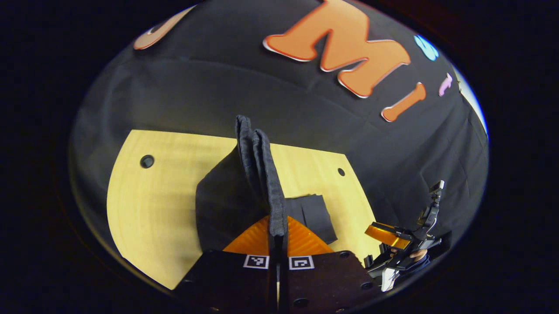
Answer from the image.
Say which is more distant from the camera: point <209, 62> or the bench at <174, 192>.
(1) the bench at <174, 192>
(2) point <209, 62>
1
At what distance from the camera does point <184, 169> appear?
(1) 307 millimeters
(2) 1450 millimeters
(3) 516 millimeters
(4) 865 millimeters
1
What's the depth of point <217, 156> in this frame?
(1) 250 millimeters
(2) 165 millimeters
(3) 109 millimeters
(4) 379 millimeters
4
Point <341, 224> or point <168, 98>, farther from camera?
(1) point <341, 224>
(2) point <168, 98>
1
